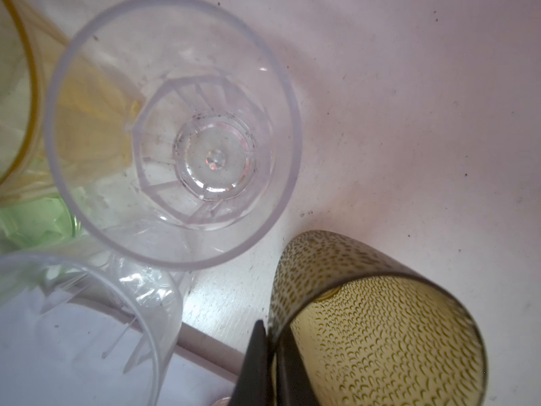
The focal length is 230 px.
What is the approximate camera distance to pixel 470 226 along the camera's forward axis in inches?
7.23

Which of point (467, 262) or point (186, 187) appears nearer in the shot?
point (186, 187)

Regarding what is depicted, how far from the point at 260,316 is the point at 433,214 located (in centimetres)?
15.7

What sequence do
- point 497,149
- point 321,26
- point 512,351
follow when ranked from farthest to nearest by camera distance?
point 512,351 > point 497,149 > point 321,26

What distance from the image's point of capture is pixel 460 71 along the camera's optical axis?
0.17 metres

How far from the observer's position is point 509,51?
169 mm

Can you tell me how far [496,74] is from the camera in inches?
6.71

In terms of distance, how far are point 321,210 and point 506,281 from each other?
0.560 feet

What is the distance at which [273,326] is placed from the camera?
0.09m

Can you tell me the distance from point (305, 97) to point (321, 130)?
2.4 centimetres

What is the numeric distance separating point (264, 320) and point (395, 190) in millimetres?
140

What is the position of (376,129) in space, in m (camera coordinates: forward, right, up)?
(0.169, 0.079, 0.051)

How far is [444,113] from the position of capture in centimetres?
17.1

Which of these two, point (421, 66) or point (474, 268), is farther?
point (474, 268)

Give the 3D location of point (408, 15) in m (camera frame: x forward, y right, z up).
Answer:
(0.161, 0.098, 0.124)

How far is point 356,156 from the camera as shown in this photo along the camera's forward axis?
170mm

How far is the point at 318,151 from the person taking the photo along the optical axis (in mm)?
167
